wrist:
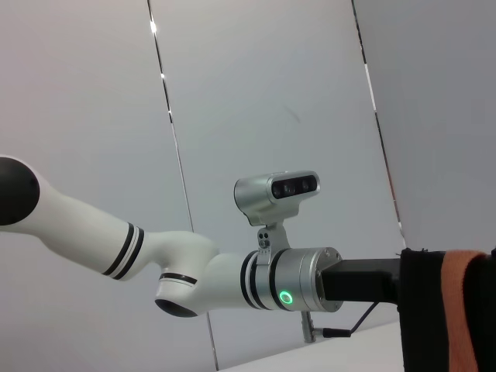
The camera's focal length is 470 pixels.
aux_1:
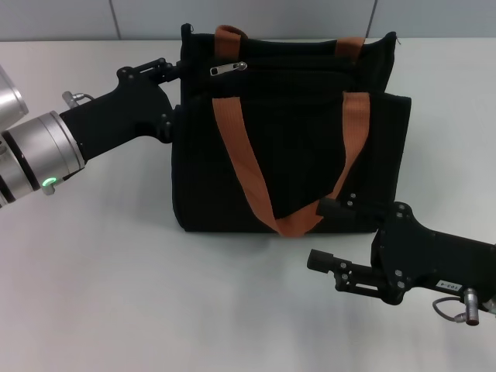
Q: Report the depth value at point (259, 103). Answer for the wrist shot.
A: 36.1 inches or so.
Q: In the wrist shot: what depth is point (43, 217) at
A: 17.5 inches or so.
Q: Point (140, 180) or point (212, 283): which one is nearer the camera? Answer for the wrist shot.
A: It looks like point (212, 283) is nearer.
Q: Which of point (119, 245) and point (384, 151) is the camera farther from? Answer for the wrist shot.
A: Point (384, 151), by depth.
